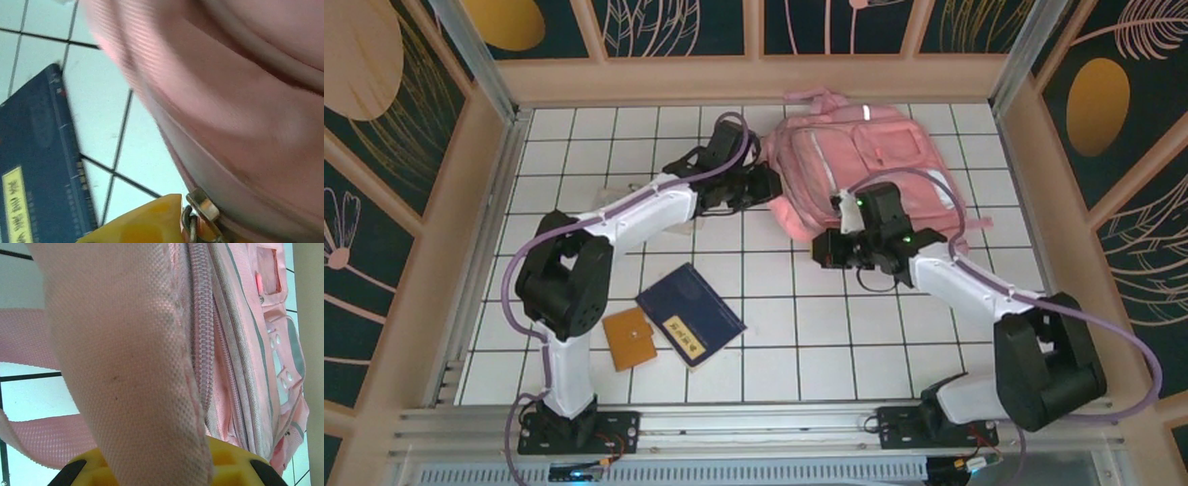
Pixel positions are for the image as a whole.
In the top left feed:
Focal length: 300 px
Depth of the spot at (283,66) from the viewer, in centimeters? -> 11.5 centimeters
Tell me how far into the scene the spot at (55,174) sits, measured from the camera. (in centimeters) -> 29.0 centimeters
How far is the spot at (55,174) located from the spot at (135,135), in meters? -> 0.102 meters
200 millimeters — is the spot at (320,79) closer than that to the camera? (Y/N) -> Y
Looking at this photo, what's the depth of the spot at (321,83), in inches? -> 4.3 inches
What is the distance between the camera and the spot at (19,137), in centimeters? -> 32.9 centimeters
